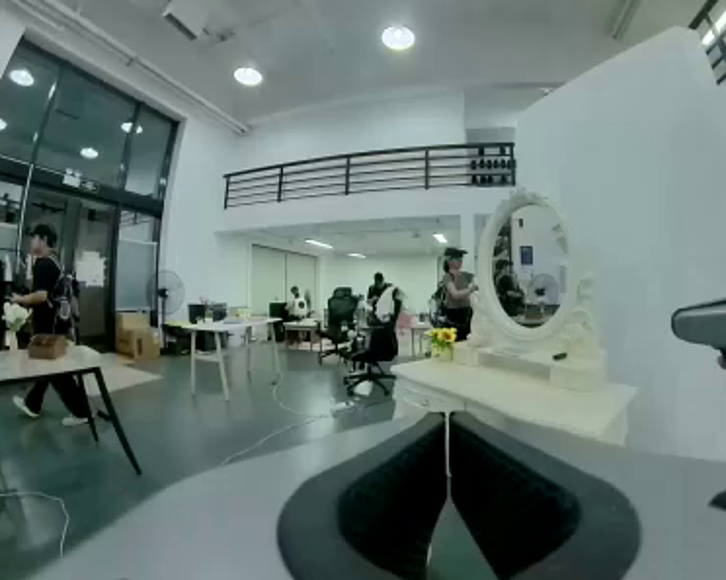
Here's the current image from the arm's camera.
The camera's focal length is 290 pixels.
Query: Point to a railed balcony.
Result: (371, 174)
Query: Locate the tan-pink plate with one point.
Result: I don't see any tan-pink plate in this image.
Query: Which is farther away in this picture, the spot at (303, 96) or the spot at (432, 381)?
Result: the spot at (303, 96)
